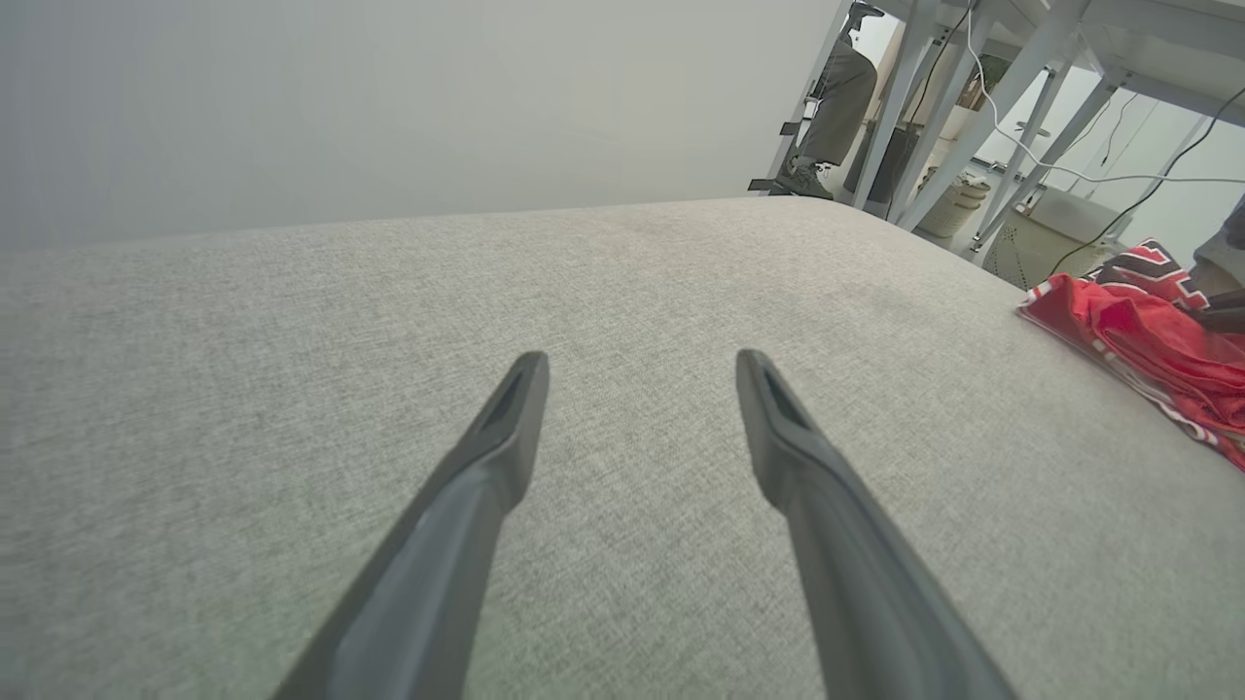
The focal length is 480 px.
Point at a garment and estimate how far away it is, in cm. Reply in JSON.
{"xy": [849, 76], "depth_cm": 134.9}
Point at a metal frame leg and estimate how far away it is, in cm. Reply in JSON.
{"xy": [1056, 27], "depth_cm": 71.6}
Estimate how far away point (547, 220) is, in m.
0.301
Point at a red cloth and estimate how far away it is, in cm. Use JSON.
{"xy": [1113, 314], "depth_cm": 31.1}
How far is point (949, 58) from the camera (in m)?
0.987
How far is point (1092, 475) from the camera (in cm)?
20.4
